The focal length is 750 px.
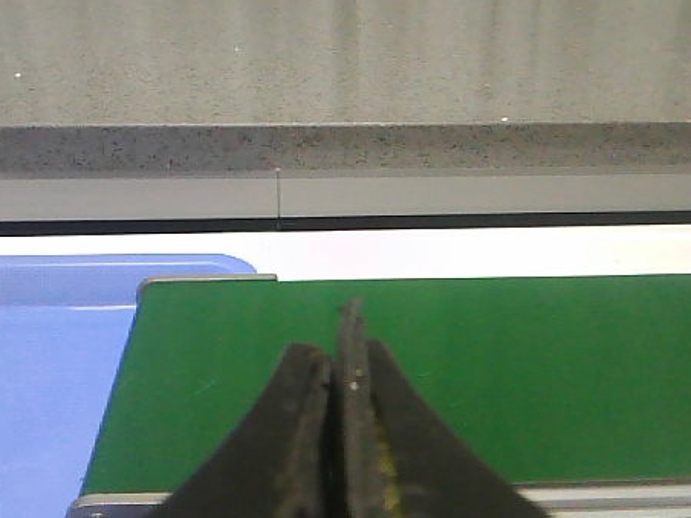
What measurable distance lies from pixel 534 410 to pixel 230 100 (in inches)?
14.53

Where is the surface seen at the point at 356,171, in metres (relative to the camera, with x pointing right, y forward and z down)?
(0.009, 0.587, -0.069)

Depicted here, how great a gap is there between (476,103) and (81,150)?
31.2cm

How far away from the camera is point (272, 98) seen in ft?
2.000

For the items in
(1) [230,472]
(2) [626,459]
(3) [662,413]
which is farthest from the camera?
(3) [662,413]

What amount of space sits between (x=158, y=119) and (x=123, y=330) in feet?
0.551

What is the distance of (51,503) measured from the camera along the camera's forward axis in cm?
38.0

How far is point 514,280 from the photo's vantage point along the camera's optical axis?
44.0cm

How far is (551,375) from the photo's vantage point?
37.1cm

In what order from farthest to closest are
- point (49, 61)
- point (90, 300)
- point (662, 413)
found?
point (49, 61) → point (90, 300) → point (662, 413)

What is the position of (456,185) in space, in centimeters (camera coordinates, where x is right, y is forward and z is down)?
(8.8, 59.7, -5.9)

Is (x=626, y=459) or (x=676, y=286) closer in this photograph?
(x=626, y=459)

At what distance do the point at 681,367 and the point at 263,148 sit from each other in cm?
32.9

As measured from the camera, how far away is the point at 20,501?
380mm

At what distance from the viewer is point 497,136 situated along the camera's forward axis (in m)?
0.572

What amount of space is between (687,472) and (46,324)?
1.257 ft

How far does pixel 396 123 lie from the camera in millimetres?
567

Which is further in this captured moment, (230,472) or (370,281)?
(370,281)

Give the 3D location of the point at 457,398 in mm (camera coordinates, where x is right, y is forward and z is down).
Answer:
(53, 357, 65)

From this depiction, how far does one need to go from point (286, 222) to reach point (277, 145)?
0.072 m

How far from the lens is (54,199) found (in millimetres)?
585

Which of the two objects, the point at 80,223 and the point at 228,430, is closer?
the point at 228,430

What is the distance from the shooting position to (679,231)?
0.622m
